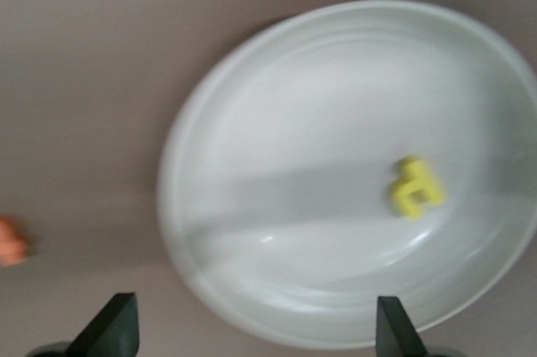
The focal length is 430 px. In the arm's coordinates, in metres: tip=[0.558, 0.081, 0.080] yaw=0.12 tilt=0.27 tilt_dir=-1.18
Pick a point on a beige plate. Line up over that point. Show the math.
Beige plate: at (264, 216)
Spot straight below the gripper: (256, 206)
Gap right in the picture ≈ 0.004 m
Gap up in the picture ≈ -0.008 m
Picture right, in the arm's axes = (cos(yaw), sin(yaw)) = (cos(0.12), sin(0.12)) = (0.993, 0.120)
Picture up, in the arm's axes = (-sin(yaw), cos(yaw)) = (-0.120, 0.993)
Move = gap right × picture right + gap up × picture up = 0.004 × (0.993, 0.120) + (-0.008) × (-0.120, 0.993) = (0.005, -0.007) m
New position = tip + move = (0.558, 0.081) + (0.005, -0.007) = (0.563, 0.074) m
Distance to move = √(0.005² + (-0.007)²) = 0.009 m
Lined up to begin with (within 0.02 m)? 0.009 < 0.02, so yes
